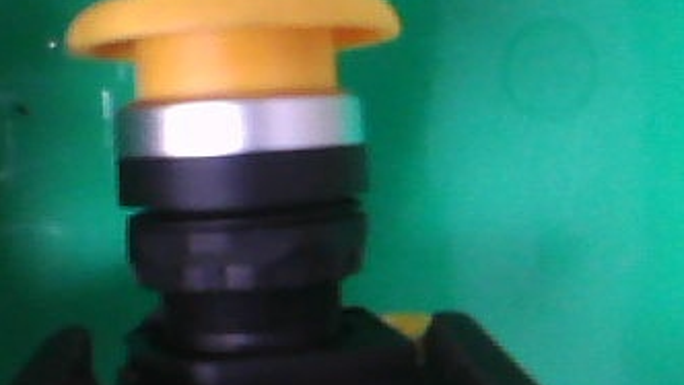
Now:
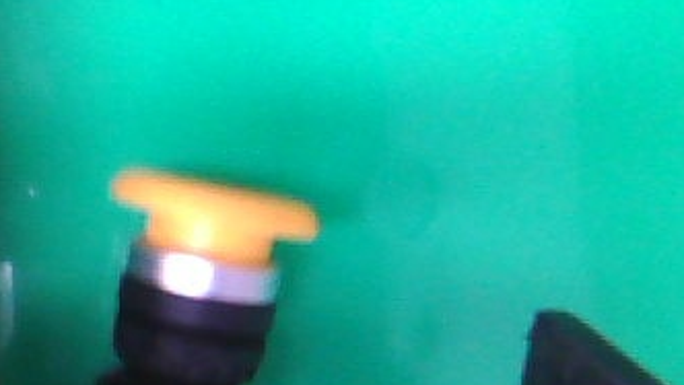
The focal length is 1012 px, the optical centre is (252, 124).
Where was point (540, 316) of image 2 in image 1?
on the gripper
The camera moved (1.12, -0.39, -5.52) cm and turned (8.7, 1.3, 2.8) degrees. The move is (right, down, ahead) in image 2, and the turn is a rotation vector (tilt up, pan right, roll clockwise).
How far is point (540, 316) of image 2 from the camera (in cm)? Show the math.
Same point in image 1: it moves with the camera, so can't triangulate
Estimated depth ≈ 11.5 cm
